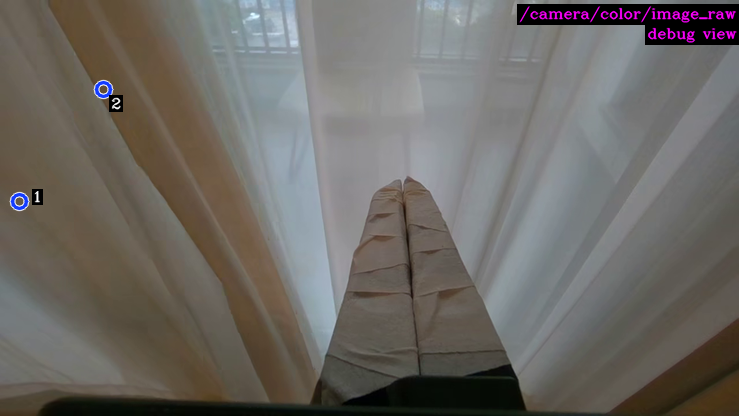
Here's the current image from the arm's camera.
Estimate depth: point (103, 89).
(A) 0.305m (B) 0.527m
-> B
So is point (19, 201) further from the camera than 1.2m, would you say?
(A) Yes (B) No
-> B
